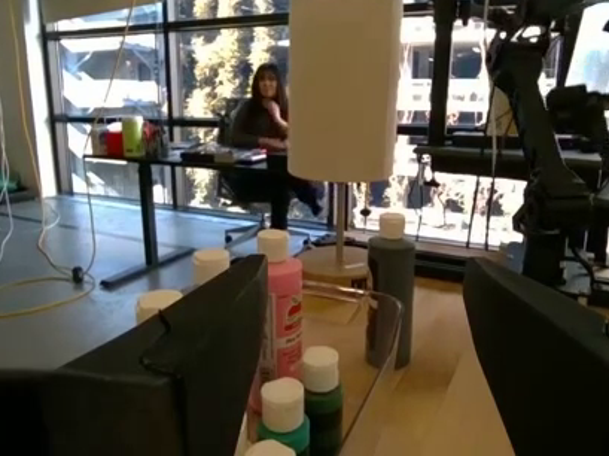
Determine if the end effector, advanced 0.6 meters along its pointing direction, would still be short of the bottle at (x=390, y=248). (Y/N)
N
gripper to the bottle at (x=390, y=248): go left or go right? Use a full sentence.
With respect to the fingers, the bottle at (x=390, y=248) is located on the right.
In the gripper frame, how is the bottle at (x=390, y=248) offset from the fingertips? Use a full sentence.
The TCP reaches the bottle at (x=390, y=248) after a tool-frame translation of 0.059 meters to the right, 0.162 meters down and 0.340 meters forward.
